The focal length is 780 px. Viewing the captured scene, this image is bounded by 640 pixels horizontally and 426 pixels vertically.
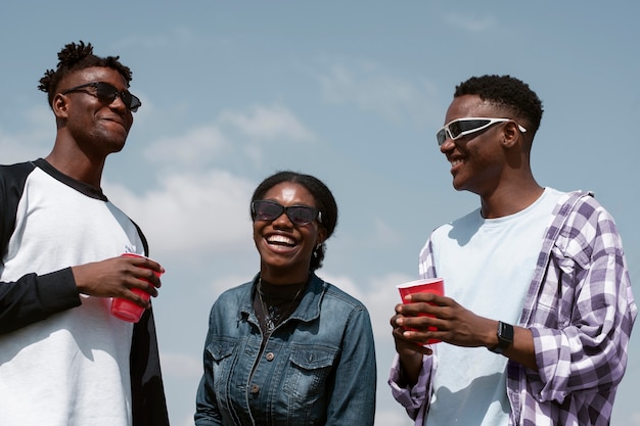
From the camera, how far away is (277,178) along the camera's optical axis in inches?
207

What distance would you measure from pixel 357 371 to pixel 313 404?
33 cm

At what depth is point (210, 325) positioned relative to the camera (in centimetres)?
531

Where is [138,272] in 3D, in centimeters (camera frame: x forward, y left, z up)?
(425, 99, -32)

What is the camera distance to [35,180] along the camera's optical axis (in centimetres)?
448

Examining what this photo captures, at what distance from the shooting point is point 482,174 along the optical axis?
4.82 meters

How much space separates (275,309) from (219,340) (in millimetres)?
441

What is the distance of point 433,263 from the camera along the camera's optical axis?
5.06 metres

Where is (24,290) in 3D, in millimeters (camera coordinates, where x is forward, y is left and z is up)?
(4109, 1560, -410)

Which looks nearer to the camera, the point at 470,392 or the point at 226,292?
the point at 470,392

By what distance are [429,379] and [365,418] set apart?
457 mm

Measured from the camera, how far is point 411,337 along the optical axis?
4.16 meters

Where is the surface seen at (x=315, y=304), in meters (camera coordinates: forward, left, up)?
(4.94, 0.03, -0.58)

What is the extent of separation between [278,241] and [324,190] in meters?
0.56

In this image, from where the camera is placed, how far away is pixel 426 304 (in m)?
4.06

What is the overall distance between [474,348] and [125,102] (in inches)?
105

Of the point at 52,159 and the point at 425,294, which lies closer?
the point at 425,294

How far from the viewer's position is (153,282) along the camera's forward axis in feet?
14.3

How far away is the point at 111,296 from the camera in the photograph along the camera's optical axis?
4223 millimetres

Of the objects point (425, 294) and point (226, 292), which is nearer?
point (425, 294)

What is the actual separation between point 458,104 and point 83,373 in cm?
282
